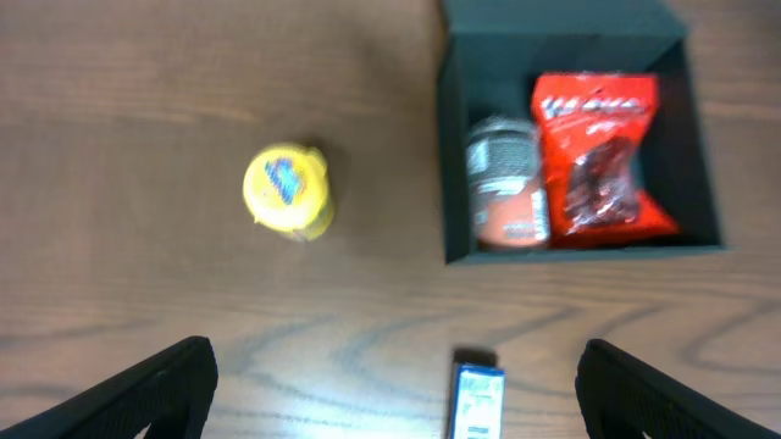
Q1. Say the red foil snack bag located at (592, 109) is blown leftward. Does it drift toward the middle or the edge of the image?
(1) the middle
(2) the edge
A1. 1

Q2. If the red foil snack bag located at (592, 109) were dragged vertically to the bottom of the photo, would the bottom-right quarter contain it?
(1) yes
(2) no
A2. 1

